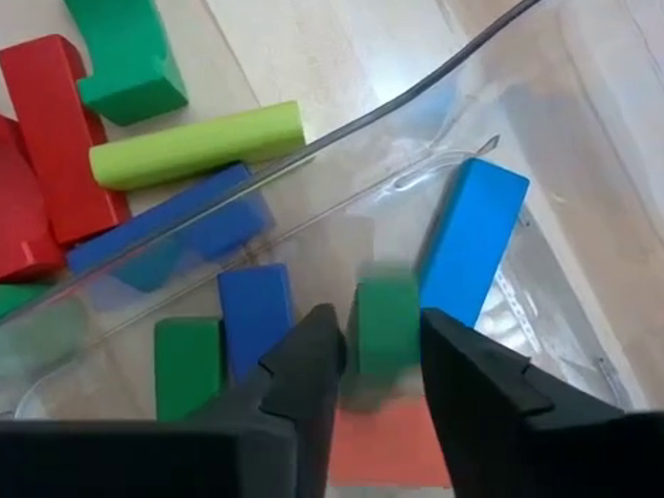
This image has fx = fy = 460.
The blue bar at (x=479, y=215): which way does the green block at (x=186, y=336) have to move to get there, right or left? -> right
Toward the green block at (x=186, y=336): must the red bar at (x=41, y=67) shift left or right in the frame? -> right
Which way, up or down in the image, would the green block at (x=186, y=336) have to slide to end up at the red bar at (x=41, y=67)? -> up
